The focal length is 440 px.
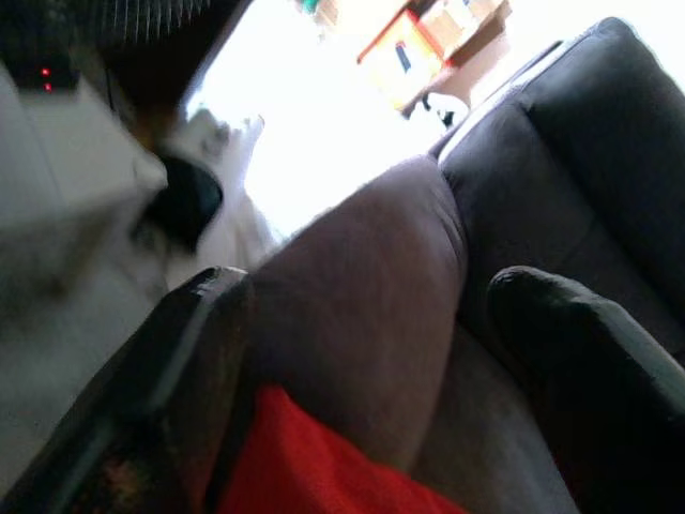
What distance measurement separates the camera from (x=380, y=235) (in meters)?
0.52

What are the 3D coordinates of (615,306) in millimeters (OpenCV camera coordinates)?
(46, 9, 74)

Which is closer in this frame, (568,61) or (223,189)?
(568,61)

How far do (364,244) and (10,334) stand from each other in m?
0.70

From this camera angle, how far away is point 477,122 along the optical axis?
0.79 meters

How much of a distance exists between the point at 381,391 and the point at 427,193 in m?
0.41

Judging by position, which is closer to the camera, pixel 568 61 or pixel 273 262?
pixel 273 262

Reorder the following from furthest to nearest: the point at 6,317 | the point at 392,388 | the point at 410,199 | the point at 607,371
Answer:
1. the point at 6,317
2. the point at 410,199
3. the point at 392,388
4. the point at 607,371

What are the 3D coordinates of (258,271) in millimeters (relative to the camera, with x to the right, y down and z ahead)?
(-83, 16, 412)

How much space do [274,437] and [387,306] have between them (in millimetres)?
204

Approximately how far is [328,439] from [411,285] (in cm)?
24.3

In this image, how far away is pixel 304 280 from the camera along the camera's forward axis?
0.40 metres

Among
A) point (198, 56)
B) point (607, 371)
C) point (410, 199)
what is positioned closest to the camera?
point (607, 371)

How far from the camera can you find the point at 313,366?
0.35 metres

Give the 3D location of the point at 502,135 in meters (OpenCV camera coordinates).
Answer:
(0.276, -0.209, 0.760)

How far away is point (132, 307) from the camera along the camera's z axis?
0.88m

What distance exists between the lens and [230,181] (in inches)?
35.46

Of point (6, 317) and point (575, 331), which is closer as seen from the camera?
point (575, 331)

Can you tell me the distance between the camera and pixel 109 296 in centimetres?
86.5

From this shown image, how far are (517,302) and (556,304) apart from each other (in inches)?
0.52

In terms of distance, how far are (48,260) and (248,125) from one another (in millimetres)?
521

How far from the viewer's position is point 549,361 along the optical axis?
0.08 m

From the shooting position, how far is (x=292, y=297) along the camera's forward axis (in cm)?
37.9
